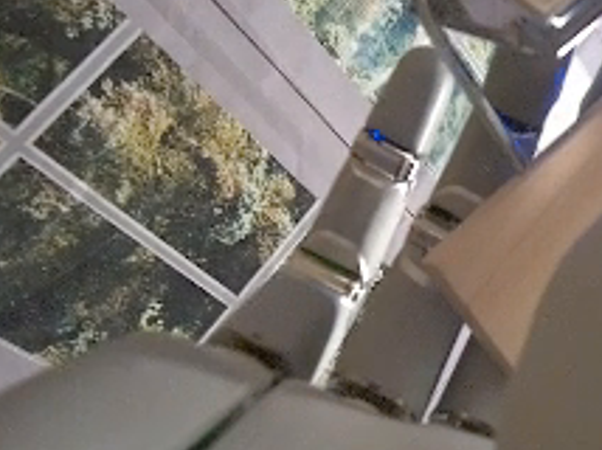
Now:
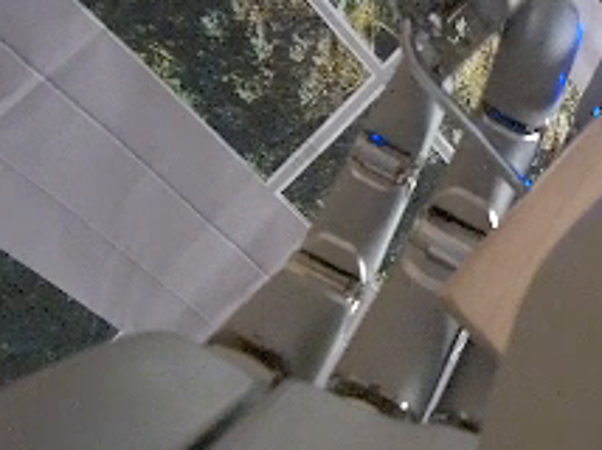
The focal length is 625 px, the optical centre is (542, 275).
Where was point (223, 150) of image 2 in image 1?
out of view
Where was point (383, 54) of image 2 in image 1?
[15, 120]
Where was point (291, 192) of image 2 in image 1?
out of view
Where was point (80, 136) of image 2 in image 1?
out of view
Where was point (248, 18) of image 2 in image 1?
out of view
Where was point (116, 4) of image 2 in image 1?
out of view
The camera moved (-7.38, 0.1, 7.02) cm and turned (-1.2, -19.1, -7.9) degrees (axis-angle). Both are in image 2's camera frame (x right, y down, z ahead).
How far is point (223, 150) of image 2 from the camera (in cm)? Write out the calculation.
In image 1: out of view, so can't triangulate
Depth by eye: about 46.2 cm
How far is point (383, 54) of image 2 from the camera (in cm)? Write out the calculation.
In image 1: (15, 120)
Lens distortion: small, but non-square pixels can throw off triangulation
Depth by eye: about 47.7 cm
